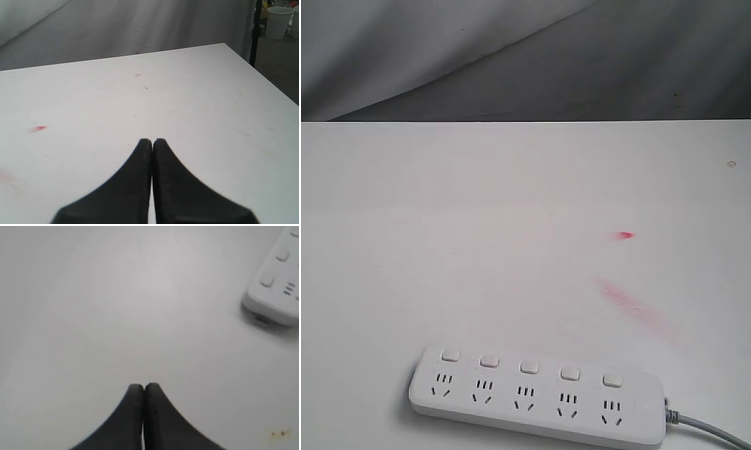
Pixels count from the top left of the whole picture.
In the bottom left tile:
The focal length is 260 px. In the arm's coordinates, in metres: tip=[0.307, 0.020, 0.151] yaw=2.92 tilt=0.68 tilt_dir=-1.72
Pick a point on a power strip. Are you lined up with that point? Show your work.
Power strip: at (286, 279)
Spot straight below the gripper: (152, 423)
Error right in the image ≈ 0.152 m
Error up in the image ≈ 0.157 m
Image right, in the arm's axes = (cos(yaw), sin(yaw)) = (cos(2.92), sin(2.92)) = (-0.976, 0.220)
Image up, in the arm's axes = (-sin(yaw), cos(yaw)) = (-0.220, -0.976)
Move = error right × image right + error up × image up = 0.152 × (-0.976, 0.220) + 0.157 × (-0.220, -0.976) = (-0.183, -0.120) m
Target = tip + move = (0.307, 0.020) + (-0.183, -0.120) = (0.124, -0.100) m
Distance to move = √((-0.183)² + (-0.120)²) = 0.219 m
Lined up (within 0.02 m)? 0.219 ≥ 0.02, so no
